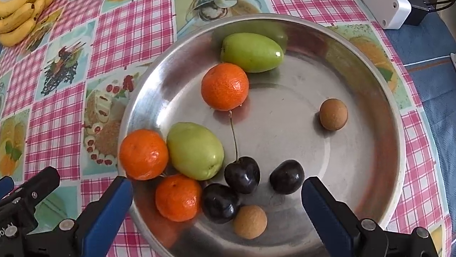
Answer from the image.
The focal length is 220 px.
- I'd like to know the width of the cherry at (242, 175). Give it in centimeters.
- 2.6cm
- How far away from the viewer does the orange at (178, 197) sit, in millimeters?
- 149mm
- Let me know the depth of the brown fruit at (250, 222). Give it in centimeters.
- 14.3cm
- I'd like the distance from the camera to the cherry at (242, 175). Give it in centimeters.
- 15.5cm
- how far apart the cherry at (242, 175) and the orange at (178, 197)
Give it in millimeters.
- 49mm
